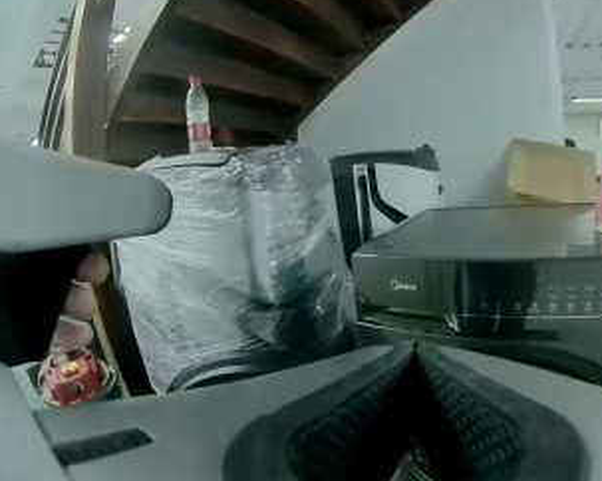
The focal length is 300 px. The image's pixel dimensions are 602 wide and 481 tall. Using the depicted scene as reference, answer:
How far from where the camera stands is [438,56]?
1477 mm

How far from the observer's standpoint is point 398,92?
1669 mm

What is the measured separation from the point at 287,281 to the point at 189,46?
3.788ft

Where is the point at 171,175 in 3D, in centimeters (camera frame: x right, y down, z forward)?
(-34.5, -15.9, 81.4)

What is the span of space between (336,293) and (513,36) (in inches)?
69.30

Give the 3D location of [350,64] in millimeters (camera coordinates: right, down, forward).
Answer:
(262, -1149, 1771)

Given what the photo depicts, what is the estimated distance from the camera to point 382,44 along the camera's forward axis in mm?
1638

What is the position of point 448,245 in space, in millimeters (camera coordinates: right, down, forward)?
(259, 14, 497)

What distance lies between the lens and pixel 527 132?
1.327 m

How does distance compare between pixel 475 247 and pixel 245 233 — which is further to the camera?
pixel 245 233

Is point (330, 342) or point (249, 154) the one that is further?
point (330, 342)

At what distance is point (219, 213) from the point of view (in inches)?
30.43

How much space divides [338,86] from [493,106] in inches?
40.86

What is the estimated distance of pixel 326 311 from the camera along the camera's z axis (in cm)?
95.5

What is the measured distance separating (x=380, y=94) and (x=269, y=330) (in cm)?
158.8

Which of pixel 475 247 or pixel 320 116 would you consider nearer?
pixel 475 247

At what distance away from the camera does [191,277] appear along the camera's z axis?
828 millimetres

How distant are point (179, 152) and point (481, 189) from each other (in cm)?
179.7

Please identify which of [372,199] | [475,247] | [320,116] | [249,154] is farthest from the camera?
[320,116]

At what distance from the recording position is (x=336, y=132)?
1.967 meters

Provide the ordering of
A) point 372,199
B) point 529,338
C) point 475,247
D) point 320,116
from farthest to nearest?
point 320,116 > point 372,199 > point 475,247 > point 529,338

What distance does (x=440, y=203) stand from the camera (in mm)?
1429

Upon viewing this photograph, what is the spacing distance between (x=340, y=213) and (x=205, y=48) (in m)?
1.028
